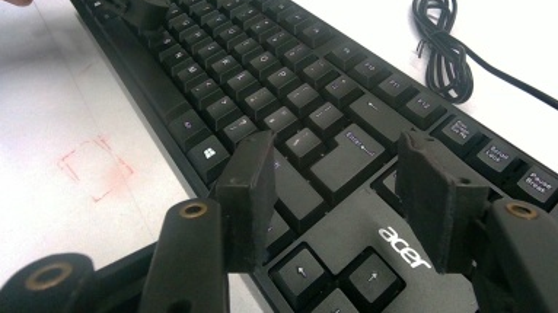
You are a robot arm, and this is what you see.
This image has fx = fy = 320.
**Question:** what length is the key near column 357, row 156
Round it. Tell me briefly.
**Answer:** I'd put the key near column 357, row 156 at 0.03 metres.

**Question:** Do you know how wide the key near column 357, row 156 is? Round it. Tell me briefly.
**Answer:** About 0.02 metres, judging by the image.

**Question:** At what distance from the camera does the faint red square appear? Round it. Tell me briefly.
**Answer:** It's 0.18 metres away.

